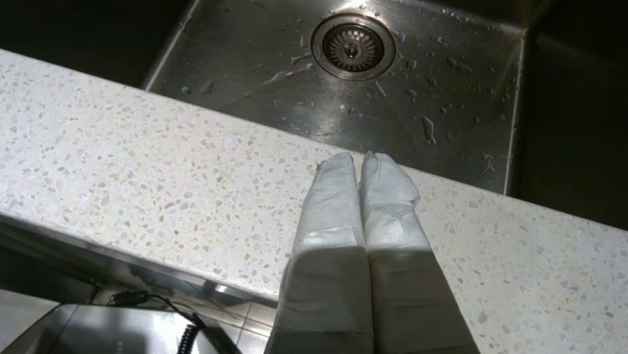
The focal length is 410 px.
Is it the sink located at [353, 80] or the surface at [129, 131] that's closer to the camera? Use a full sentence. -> Out of the sink located at [353, 80] and the surface at [129, 131], closest to the camera is the surface at [129, 131].
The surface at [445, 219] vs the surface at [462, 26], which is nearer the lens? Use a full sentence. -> Measured from the camera, the closer of the surface at [445, 219] and the surface at [462, 26] is the surface at [445, 219].
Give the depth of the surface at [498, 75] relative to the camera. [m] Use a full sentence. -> The surface at [498, 75] lies at roughly 0.574 metres from the camera.
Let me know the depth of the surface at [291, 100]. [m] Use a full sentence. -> By my estimate, the surface at [291, 100] is 0.548 metres from the camera.
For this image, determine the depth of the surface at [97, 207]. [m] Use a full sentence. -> In camera coordinates, the surface at [97, 207] has a depth of 0.226 metres.
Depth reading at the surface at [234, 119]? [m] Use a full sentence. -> From the lens, the surface at [234, 119] is about 0.255 metres away.
